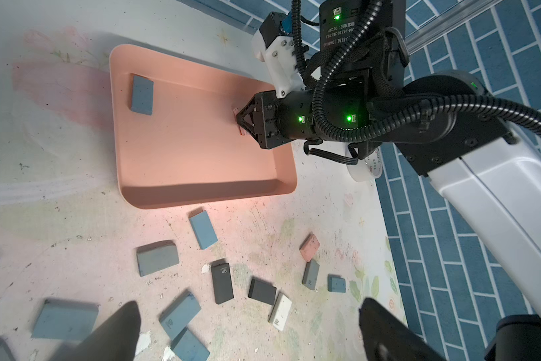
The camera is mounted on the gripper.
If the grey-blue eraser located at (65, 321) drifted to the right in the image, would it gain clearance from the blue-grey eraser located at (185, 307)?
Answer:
no
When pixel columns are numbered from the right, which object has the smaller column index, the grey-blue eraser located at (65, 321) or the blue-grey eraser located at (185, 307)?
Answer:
the blue-grey eraser
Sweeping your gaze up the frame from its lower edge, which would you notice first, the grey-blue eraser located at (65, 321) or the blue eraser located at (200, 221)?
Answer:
the grey-blue eraser
